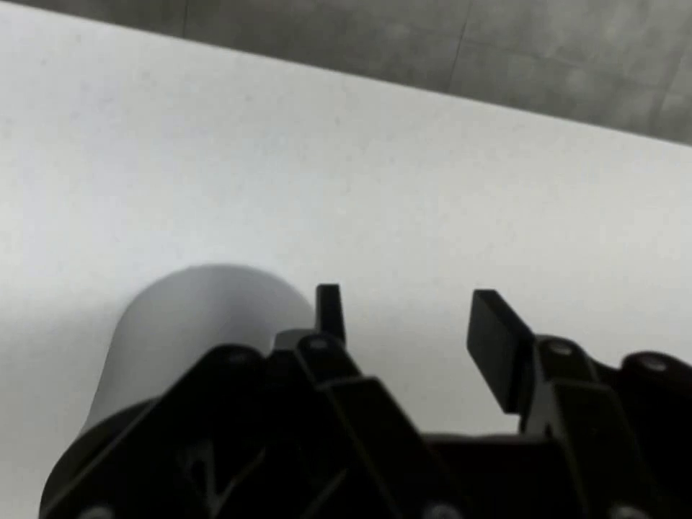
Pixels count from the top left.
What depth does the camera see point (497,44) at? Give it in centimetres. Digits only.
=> 128
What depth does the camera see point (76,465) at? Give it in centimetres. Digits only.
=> 21
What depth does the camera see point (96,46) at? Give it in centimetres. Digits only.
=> 27
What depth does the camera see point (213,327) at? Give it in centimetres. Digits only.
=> 26
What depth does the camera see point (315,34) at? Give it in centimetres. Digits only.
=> 116
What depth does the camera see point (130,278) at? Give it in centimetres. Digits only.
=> 33
